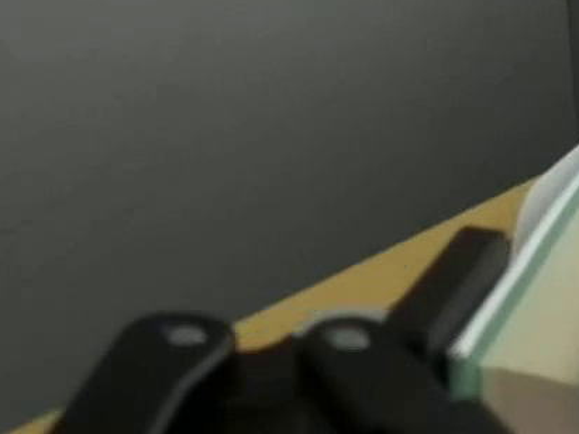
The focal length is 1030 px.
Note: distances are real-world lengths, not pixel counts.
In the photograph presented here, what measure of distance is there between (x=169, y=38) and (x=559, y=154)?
1.003ft

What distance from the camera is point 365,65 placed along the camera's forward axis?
52.7cm

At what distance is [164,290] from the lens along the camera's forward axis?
0.459 metres

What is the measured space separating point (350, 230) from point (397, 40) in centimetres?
10.4

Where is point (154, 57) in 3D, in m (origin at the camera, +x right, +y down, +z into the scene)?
(-0.056, -0.068, 0.441)

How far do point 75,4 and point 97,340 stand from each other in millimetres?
137

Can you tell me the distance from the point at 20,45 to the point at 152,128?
6.8cm

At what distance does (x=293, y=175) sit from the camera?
0.502m

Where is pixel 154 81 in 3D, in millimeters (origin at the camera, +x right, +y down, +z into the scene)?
(-57, -58, 442)

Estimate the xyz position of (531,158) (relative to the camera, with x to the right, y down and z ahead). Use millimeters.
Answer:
(151, -36, 631)

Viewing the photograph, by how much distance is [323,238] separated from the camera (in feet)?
1.709

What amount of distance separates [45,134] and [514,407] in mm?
336

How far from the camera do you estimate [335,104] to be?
515 mm

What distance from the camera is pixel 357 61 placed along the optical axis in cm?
52.2

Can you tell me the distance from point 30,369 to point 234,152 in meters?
0.130

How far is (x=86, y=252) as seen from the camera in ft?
1.413

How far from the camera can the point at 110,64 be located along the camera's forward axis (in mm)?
428

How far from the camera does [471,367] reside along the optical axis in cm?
11.9
